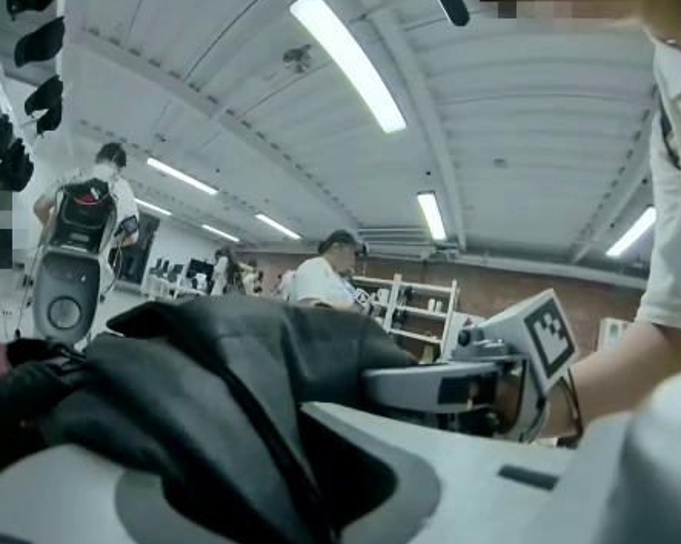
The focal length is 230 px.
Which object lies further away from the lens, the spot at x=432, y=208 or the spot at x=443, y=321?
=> spot at x=443, y=321
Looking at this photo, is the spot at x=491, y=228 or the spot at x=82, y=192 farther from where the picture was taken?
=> spot at x=491, y=228
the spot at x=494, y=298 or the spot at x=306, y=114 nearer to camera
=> spot at x=306, y=114
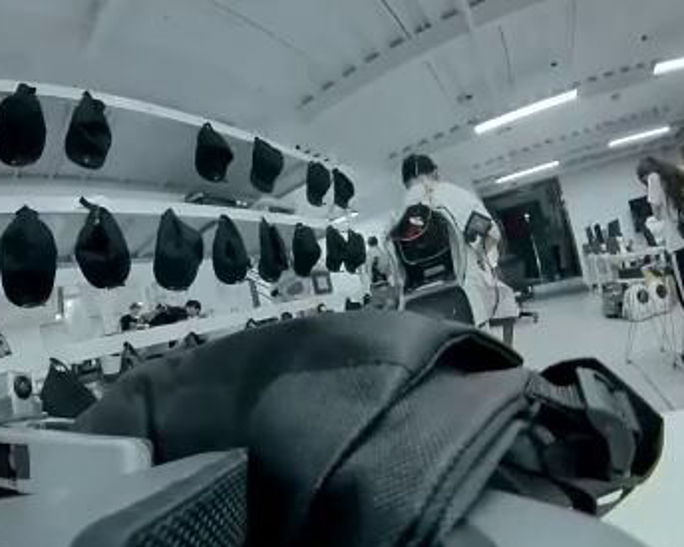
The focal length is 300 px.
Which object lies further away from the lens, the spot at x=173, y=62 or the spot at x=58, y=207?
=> spot at x=173, y=62
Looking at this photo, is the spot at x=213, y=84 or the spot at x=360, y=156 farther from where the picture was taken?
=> spot at x=360, y=156
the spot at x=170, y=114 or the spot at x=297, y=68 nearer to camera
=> spot at x=170, y=114
